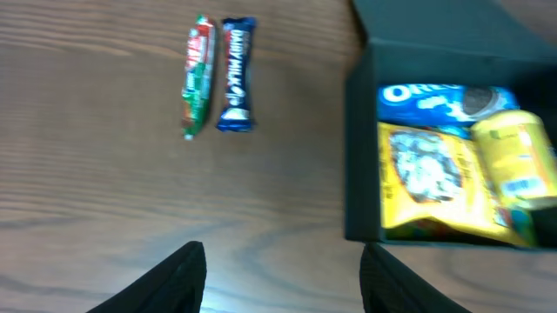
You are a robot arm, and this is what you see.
Can you measure point (506,174) to point (22,115)? (Unit: mm)
486
Distance of point (258,63) from the lens? (Unit: mm)
331
Roughly how far is point (131,237) from point (258,63) in the actual scene? (Unit: mm)
231
Estimate the camera's range to point (506,174). (Unit: mm)
261
distance point (55,239) and point (216,187)
(Unit: mm)
159
Check: point (22,115) nearer than 600 mm to camera?
Yes
What depth does the camera see point (55,239) at? (Unit: mm)
268
